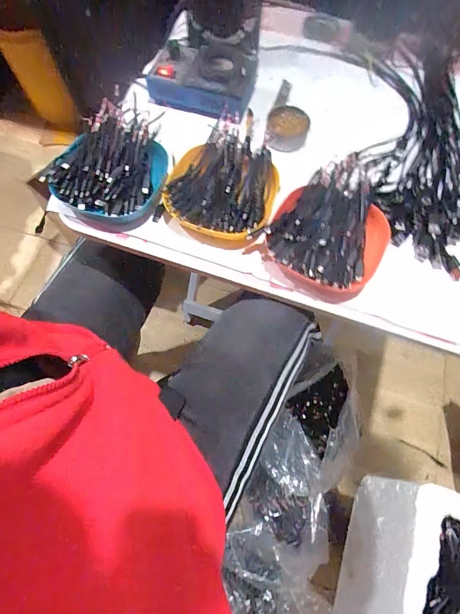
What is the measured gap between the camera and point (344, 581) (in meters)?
0.509

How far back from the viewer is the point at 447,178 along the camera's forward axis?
1.557ft

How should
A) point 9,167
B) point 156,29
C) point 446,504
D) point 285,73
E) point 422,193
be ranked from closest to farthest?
point 446,504
point 422,193
point 285,73
point 156,29
point 9,167

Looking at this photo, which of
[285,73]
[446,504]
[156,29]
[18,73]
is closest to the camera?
[446,504]

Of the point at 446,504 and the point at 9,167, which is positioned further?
the point at 9,167

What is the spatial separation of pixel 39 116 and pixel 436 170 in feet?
4.078

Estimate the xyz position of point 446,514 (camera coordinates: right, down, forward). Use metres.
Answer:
(0.244, 0.234, 0.387)

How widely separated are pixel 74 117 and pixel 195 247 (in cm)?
96.8

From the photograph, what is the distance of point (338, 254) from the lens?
1.323 feet

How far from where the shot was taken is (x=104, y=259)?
0.517m

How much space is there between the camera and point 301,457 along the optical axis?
0.658m

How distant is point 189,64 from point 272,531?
81.7 cm

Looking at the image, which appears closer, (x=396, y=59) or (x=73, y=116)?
(x=396, y=59)

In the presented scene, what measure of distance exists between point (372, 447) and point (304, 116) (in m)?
0.745

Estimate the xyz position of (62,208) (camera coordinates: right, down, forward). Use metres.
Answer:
(-0.214, -0.126, 0.440)

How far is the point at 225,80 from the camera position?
522mm

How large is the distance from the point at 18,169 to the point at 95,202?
1.038 m

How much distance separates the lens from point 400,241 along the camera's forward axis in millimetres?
439

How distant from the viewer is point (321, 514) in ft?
2.121

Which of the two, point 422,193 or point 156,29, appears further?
point 156,29

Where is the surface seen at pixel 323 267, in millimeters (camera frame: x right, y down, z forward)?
(108, -46, 398)

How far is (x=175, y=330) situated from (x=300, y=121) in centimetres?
58.9

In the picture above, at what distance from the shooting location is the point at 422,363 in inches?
35.88
